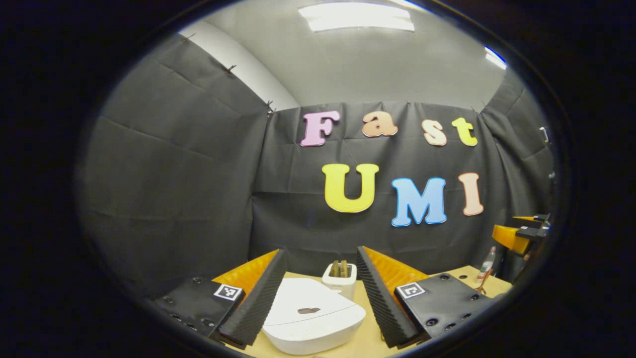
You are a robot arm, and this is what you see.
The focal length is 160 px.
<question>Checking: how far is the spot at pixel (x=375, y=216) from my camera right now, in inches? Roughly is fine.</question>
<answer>30 inches</answer>
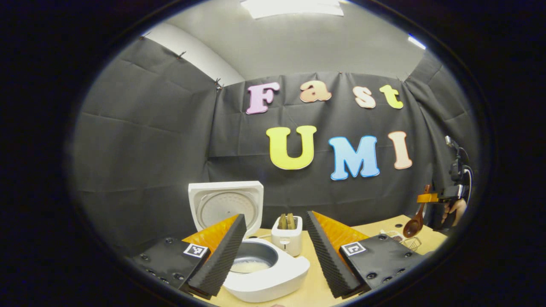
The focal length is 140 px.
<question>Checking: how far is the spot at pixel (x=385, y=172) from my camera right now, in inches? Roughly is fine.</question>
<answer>17 inches</answer>
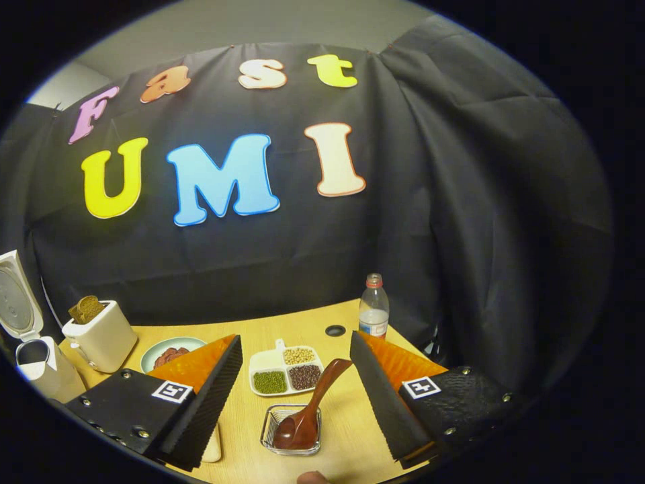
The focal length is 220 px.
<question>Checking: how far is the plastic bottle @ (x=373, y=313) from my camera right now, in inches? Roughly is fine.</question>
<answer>14 inches</answer>
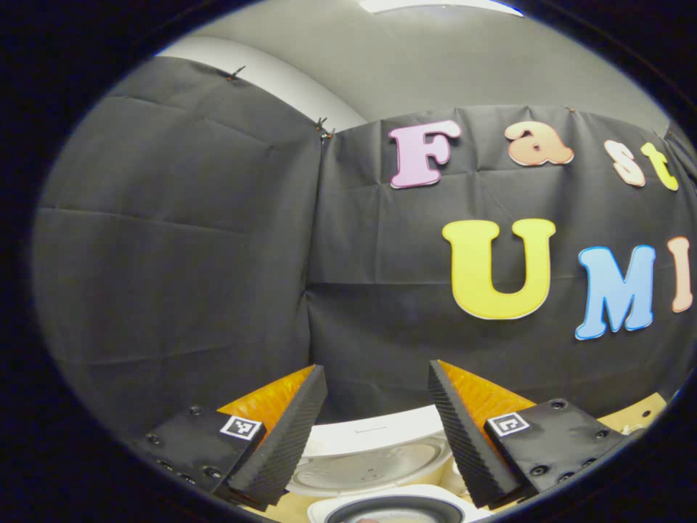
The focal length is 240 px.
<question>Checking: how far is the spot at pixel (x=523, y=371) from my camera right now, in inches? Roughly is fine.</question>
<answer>16 inches</answer>
